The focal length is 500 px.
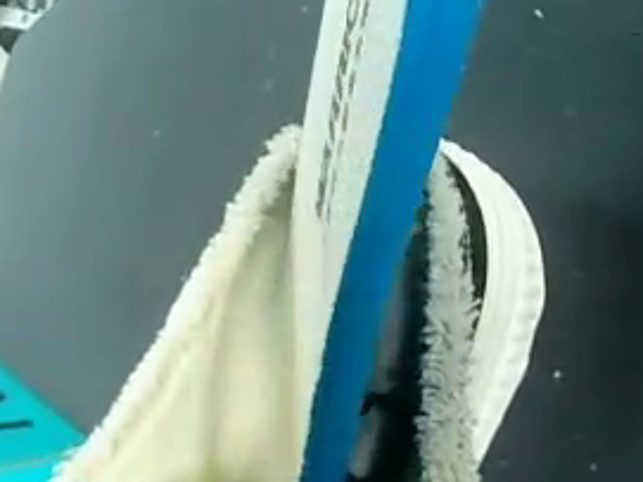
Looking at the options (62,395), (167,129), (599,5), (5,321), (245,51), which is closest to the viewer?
(599,5)

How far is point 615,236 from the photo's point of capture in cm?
11.4

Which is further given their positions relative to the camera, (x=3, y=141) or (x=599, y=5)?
(x=3, y=141)

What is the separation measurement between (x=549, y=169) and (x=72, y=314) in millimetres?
297

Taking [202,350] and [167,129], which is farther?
[167,129]

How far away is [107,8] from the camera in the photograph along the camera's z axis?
0.323m

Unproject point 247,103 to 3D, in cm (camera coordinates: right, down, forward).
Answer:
(-3.1, -5.9, 20.7)

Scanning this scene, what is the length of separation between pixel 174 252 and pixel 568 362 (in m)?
0.177

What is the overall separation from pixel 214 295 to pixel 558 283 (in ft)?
0.293

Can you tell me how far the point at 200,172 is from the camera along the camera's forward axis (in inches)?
8.77

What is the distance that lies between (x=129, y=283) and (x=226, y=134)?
0.102 meters

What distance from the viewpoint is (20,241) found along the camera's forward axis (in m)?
0.396

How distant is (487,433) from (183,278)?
0.151 metres

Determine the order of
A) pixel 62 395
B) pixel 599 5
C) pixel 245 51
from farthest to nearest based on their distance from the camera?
pixel 62 395, pixel 245 51, pixel 599 5

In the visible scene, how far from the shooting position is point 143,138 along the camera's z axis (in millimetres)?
259

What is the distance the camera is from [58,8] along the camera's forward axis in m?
0.415

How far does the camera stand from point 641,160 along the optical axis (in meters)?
0.111

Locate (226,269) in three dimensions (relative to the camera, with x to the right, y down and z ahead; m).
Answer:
(-0.023, 0.007, 0.122)

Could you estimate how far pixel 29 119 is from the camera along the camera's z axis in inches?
16.27

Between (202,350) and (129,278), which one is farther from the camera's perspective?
(129,278)

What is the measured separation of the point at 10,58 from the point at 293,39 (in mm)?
526

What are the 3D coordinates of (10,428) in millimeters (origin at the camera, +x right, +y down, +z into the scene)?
(-210, 118, 272)

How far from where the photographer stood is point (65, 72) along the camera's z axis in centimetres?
36.3
